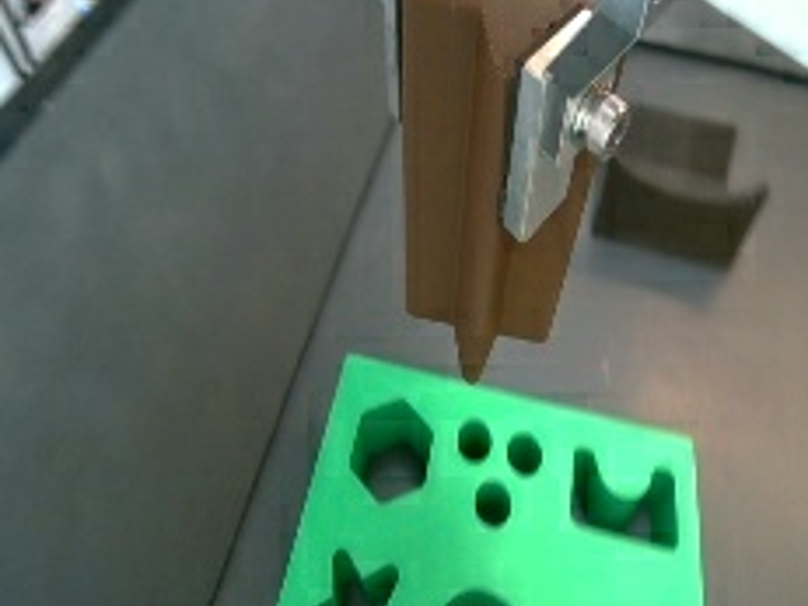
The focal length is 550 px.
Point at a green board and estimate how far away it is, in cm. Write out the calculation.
Pixel: (571, 537)
Edge pixels: (302, 528), (697, 528)
Span in pixels = 697 − 302 = 395 px
True span ≈ 23.1 cm
Depth = focal length × true span / span in pixels = 550 × 23.1 / 395 = 32.2 cm
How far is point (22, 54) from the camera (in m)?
0.421
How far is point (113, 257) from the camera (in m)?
0.338
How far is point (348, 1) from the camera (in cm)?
53.1
